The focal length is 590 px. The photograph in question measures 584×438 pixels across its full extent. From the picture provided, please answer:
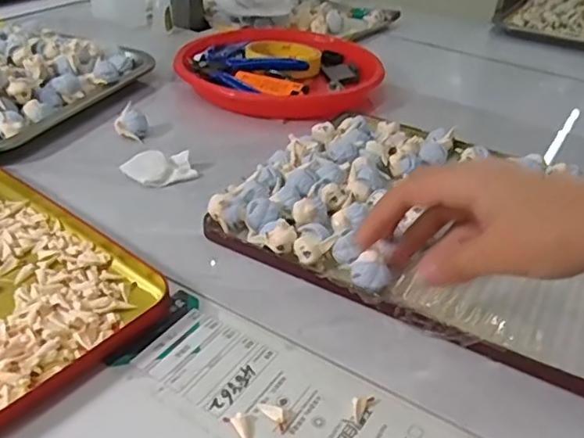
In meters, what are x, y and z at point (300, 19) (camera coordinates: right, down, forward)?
(0.012, -0.269, 0.801)

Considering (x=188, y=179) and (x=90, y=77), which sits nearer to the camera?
(x=188, y=179)

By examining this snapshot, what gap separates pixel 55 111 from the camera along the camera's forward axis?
0.539 meters

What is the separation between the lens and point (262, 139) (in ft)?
1.782

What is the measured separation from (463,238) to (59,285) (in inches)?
9.58

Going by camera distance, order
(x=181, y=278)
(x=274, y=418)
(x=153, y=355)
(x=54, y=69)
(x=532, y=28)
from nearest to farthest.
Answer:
(x=274, y=418)
(x=153, y=355)
(x=181, y=278)
(x=54, y=69)
(x=532, y=28)

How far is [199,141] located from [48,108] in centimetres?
14.3

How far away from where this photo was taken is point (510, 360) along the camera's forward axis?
325mm

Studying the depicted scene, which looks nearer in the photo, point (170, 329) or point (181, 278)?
point (170, 329)

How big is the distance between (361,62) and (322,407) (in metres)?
0.453

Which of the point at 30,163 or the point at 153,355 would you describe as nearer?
the point at 153,355

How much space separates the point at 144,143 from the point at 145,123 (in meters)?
0.023

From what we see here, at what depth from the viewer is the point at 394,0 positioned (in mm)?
1039

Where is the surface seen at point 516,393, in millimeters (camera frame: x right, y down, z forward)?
(119, 92, 313)

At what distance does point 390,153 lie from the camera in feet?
1.619

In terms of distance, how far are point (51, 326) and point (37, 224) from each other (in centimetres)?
11.1

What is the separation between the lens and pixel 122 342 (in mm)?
328

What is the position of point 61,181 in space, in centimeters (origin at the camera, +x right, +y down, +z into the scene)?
(-18.0, -3.0, 46.3)

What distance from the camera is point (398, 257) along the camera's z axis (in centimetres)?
37.6

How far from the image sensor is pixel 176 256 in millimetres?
393

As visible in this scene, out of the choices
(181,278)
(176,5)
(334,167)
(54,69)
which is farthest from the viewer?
(176,5)

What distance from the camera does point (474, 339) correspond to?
1.084ft

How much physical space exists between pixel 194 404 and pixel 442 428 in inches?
4.93
